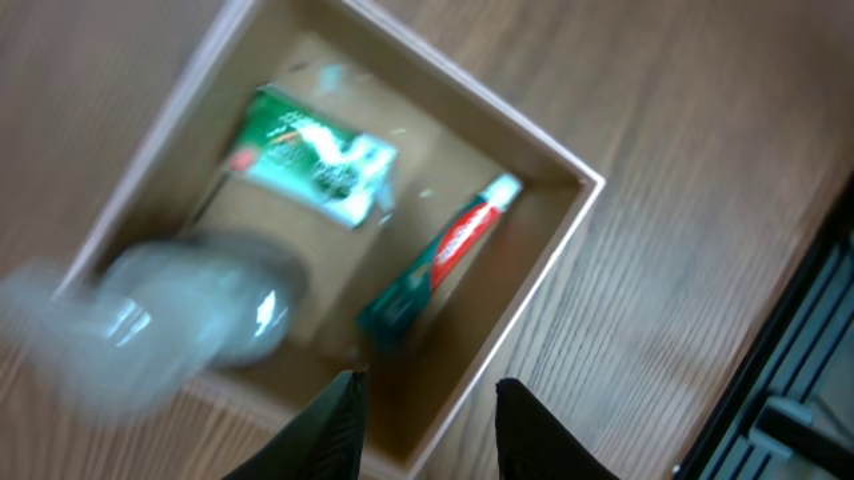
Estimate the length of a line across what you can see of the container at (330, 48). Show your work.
Physical size ≈ 18.8 cm
Opposite edges: (158, 118), (502, 339)
Size in the image = √((502 - 158)² + (339 - 118)²) = 409 px
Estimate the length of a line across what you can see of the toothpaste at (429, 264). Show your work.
Physical size ≈ 15.0 cm
Opposite edges: (371, 338), (502, 175)
Size in the image = √((502 - 371)² + (338 - 175)²) = 209 px
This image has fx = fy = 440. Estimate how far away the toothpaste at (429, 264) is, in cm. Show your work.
Distance = focal length × physical size / size in the image = 440 × 15.0 / 209 = 31.6 cm
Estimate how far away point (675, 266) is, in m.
0.348
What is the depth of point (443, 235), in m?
0.305
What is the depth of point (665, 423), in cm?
36.8
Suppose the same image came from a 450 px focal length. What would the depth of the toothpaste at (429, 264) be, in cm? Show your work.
Distance = focal length × physical size / size in the image = 450 × 15.0 / 209 = 32.3 cm
